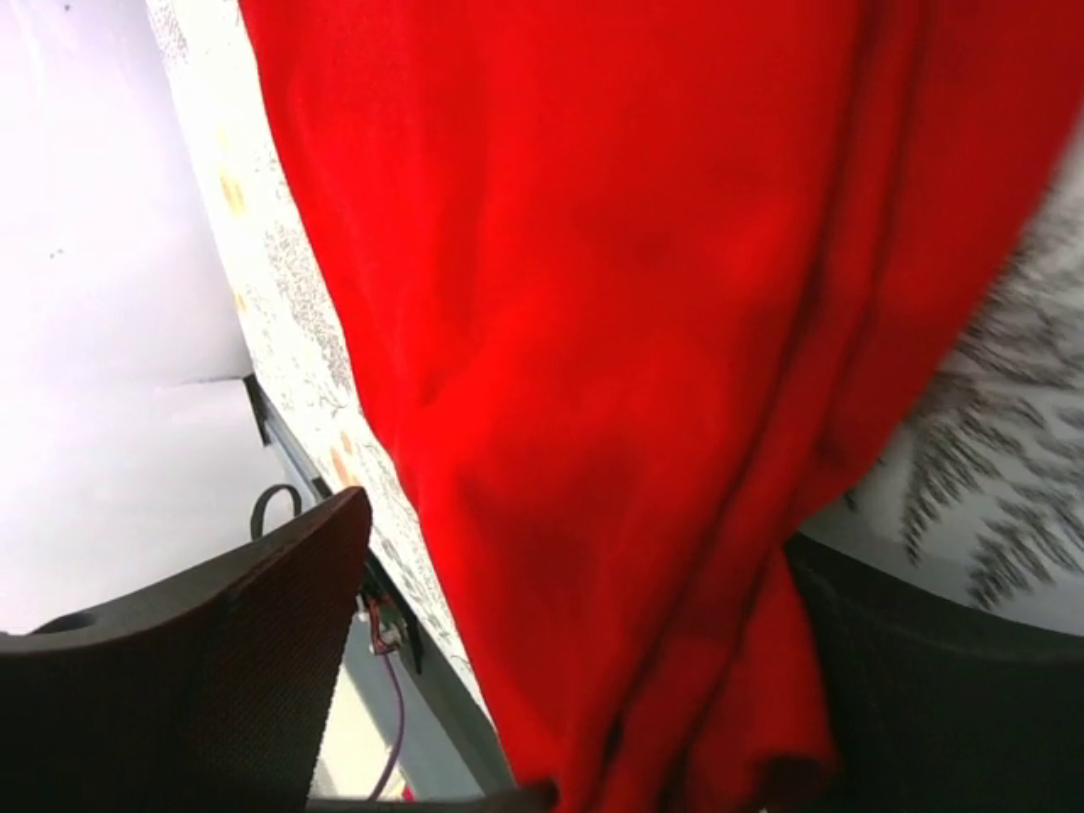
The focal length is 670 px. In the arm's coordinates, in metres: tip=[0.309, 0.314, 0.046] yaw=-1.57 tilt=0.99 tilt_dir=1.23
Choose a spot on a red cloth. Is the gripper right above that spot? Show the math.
Red cloth: pixel (652, 254)
Spot straight below the gripper: (536, 499)
Offset right in the image: about 0.017 m
Offset up in the image: about 0.060 m
Image right, in the arm's axes = (cos(yaw), sin(yaw)) = (cos(-1.57), sin(-1.57)) = (0.001, -1.000)
Image up, in the arm's axes = (-sin(yaw), cos(yaw)) = (1.000, 0.001)
Move = offset right * image right + offset up * image up = 0.017 * (0.001, -1.000) + 0.060 * (1.000, 0.001) = (0.060, -0.017) m
New position = tip + move = (0.309, 0.314) + (0.060, -0.017) = (0.369, 0.297) m
Length of the move = sqrt(0.060^2 + (-0.017)^2) = 0.062 m
Lined up (within 0.02 m)? 0.062 >= 0.02, so no
